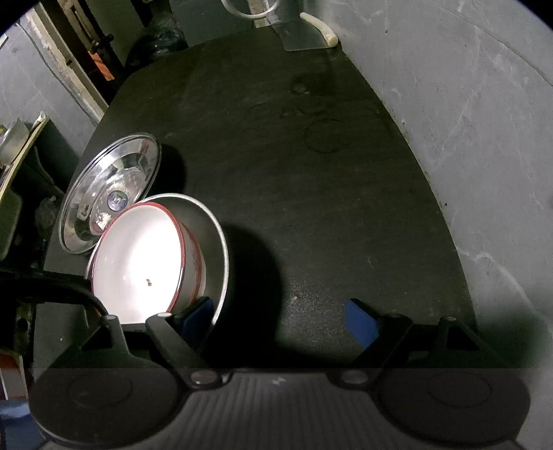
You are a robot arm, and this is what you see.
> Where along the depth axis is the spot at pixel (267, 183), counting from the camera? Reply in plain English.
Somewhere near 23.1 cm.
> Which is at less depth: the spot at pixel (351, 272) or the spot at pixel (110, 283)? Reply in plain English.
The spot at pixel (110, 283).
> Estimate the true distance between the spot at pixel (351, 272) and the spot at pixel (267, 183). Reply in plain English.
Close to 10.9 cm.
